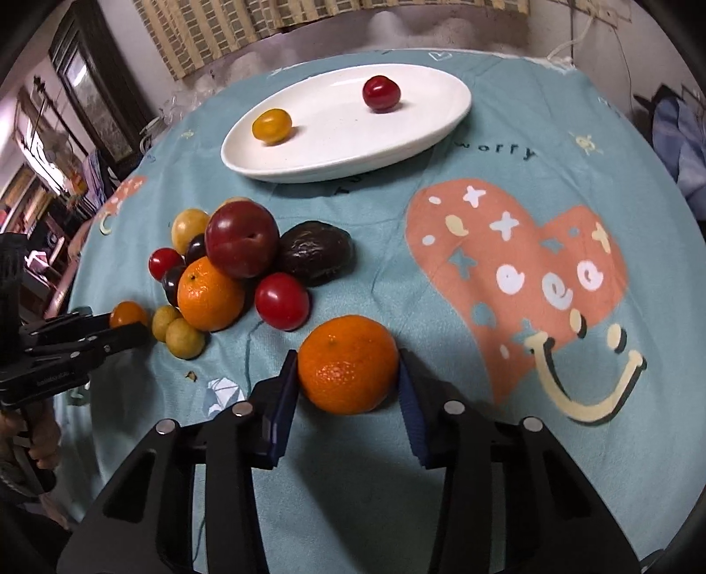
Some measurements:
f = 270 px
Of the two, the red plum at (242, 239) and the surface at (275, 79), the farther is the surface at (275, 79).
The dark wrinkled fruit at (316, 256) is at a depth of 14 centimeters.
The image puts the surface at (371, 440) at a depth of 11 centimeters.
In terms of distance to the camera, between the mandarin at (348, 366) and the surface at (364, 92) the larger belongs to the surface at (364, 92).
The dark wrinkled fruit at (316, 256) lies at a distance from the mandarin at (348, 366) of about 6 centimeters.
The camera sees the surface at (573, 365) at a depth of 10 centimeters.
